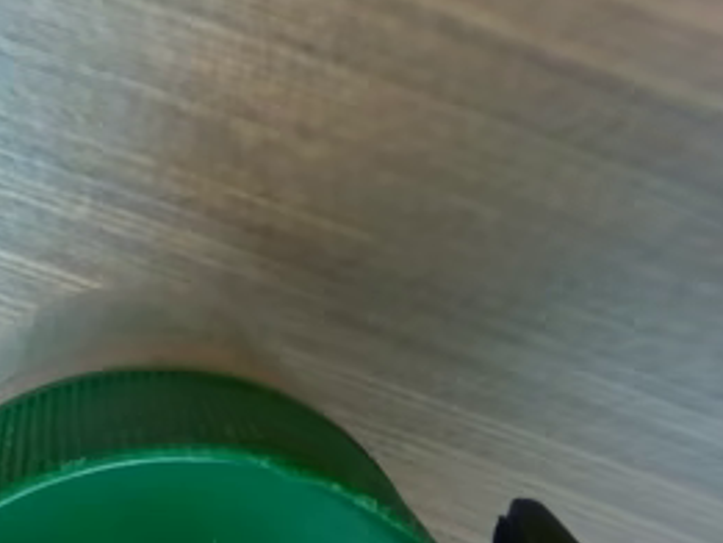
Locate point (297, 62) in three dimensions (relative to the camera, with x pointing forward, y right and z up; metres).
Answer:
(0.153, -0.011, 0.036)

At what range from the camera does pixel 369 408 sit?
201 millimetres

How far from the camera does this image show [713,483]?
203 mm

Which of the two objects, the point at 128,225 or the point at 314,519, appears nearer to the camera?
the point at 314,519

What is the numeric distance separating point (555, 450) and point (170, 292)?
0.290ft

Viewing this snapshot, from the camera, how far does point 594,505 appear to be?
0.21 m

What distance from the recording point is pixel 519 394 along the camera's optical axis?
0.637ft

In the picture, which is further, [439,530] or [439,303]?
[439,530]

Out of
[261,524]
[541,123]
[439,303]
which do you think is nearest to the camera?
[261,524]

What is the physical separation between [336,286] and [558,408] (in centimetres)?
5.3

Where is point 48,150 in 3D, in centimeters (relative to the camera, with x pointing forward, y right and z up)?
(16.8, -6.1, 2.4)

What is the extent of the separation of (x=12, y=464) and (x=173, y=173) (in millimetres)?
103

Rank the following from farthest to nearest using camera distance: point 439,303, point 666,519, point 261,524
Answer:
point 666,519 → point 439,303 → point 261,524

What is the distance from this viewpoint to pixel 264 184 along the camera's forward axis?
16.9 cm

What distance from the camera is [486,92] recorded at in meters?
0.15

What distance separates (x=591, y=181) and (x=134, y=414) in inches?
4.18

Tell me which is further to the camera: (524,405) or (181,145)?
(524,405)

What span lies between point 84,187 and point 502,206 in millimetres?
79

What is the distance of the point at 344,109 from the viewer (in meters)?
0.16

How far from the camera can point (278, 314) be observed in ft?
0.61

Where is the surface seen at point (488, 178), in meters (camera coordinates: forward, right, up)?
(0.164, 0.021, 0.016)

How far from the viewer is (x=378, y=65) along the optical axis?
153 millimetres
